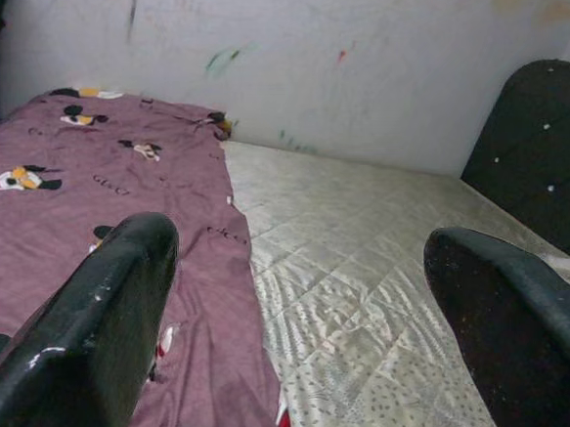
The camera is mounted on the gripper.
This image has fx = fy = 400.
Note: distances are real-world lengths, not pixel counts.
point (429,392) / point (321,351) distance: 182 mm.
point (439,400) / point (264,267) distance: 390 mm.
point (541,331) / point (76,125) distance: 1245 mm.
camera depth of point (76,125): 1104 mm.
